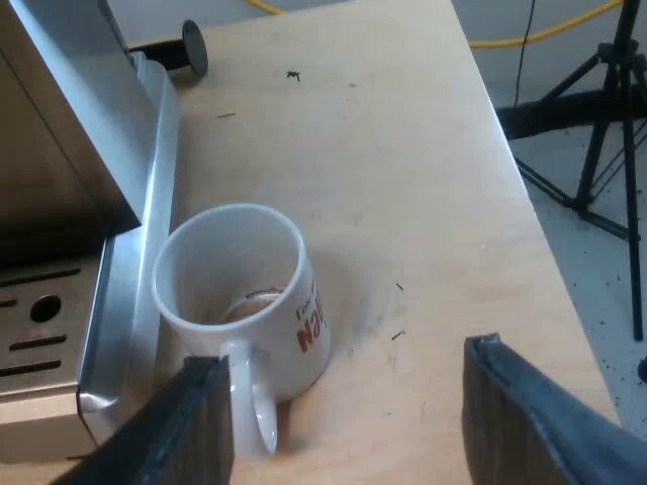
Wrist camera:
The white mug seen at (238, 303) is more remote from the camera than the point at (464, 466) by 3 inches.
The vector from the grey floor seen at (596, 303) to the white mug seen at (238, 303) has a length of 40 inches.
In this image, the depth of the grey floor seen at (596, 303) is roughly 48 inches.
The distance between the lens and the point at (178, 97) is 21 inches.
From the viewpoint of this photo, the point at (448, 422) is 14 inches away.
Measured from the camera, the point at (102, 268) is 15 inches away.
